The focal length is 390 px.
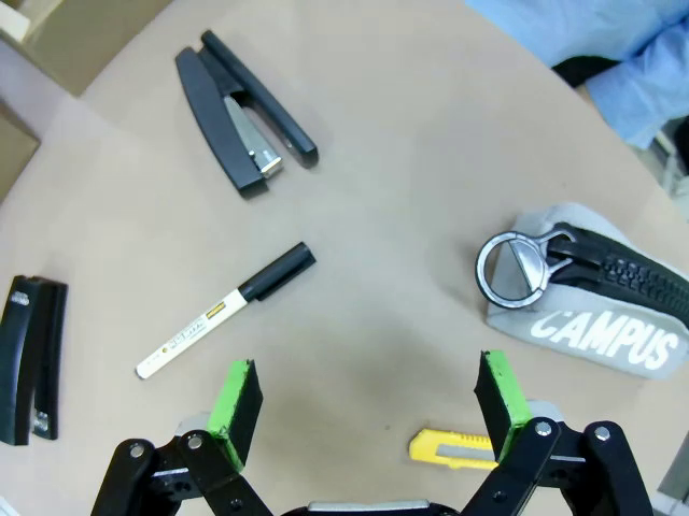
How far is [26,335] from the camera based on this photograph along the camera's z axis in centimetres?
18.4

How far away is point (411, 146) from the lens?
0.858 ft

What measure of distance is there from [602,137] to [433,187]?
184 millimetres

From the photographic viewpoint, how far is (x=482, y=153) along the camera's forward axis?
0.27m

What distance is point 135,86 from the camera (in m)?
0.24

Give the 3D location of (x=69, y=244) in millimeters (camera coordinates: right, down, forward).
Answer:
(-192, -15, 228)

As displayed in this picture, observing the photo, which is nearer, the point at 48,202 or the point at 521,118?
the point at 48,202

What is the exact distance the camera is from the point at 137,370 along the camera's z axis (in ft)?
0.73

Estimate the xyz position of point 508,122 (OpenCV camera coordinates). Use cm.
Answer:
(12.8, -11.2, 27.3)

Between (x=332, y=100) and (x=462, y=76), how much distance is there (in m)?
0.11

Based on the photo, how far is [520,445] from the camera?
0.08 meters

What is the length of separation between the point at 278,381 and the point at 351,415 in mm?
52

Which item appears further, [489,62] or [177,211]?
[489,62]

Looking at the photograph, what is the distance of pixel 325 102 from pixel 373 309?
0.14 metres

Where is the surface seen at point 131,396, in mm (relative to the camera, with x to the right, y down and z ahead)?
(-140, 86, 224)

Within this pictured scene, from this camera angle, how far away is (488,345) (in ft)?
0.83

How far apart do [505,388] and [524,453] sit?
0.03m

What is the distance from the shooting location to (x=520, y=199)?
0.878ft

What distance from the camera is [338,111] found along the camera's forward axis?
25.8 cm

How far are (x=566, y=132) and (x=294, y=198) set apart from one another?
23.1 centimetres

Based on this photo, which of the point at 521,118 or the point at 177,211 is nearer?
the point at 177,211
